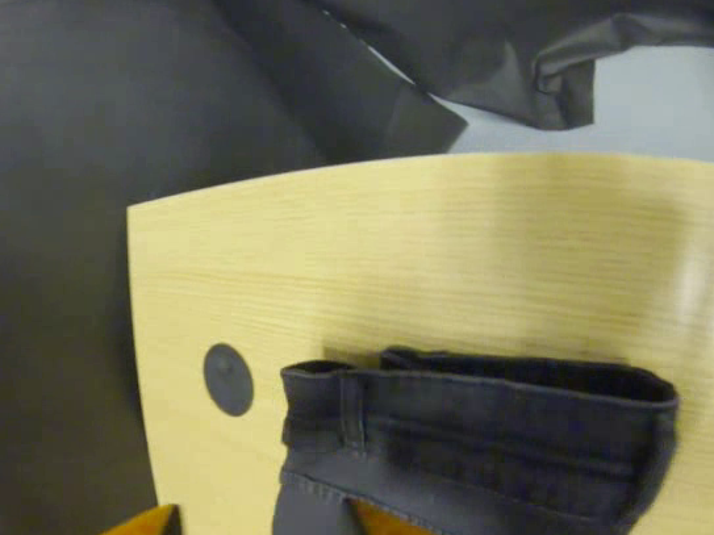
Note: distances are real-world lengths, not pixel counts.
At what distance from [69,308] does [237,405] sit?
216mm

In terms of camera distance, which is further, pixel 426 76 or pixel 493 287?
pixel 426 76

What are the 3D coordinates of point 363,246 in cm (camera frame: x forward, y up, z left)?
(23.3, 1.3, -0.4)

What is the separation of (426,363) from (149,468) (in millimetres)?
391

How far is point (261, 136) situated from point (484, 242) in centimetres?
44.1

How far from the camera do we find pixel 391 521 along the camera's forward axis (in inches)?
4.36

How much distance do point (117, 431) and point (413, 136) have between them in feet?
2.724

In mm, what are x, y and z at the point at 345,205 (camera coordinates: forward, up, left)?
(238, 40, 6)

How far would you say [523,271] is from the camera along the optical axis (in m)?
0.185

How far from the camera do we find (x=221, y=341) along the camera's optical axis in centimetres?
30.7

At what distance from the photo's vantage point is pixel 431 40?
0.692m

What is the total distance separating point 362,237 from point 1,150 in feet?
1.185

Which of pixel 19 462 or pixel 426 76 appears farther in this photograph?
pixel 426 76

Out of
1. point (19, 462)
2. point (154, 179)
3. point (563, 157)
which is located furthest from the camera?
point (154, 179)

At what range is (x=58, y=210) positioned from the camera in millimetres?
344

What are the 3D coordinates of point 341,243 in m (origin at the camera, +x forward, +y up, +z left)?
(0.241, 0.015, 0.009)

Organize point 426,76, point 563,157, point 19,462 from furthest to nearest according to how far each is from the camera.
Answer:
point 426,76, point 19,462, point 563,157

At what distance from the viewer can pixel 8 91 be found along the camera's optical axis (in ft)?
0.948

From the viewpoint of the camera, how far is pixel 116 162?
1.304 ft

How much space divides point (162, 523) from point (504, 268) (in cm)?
18.2

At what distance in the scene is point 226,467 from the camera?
31.5 cm

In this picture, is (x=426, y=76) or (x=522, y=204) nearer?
(x=522, y=204)

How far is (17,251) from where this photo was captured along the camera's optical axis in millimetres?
307
